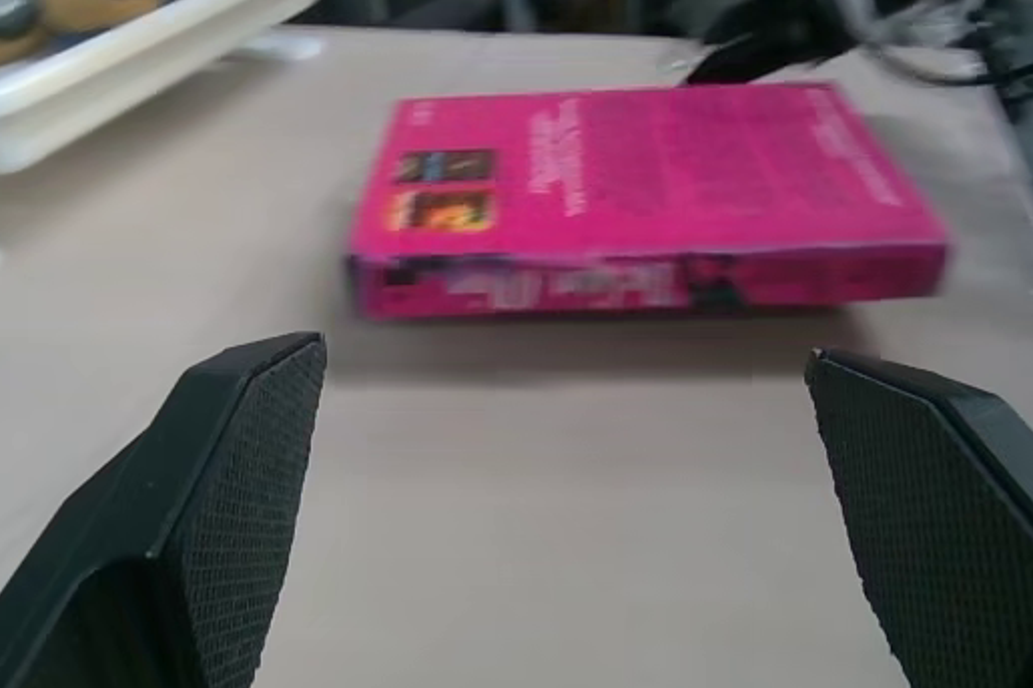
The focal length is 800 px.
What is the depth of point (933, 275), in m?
0.290
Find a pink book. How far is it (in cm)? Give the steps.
Position in the image: (636, 193)
Endpoints: (358, 209), (917, 191)
Size in pixels = √((917 - 358)² + (209 - 191)²) = 559 px
Actual size ≈ 22.3 cm
Depth = focal length × actual size / size in pixels = 800 × 22.3 / 559 = 31.9 cm
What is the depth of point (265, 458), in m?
0.081
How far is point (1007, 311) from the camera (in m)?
0.330
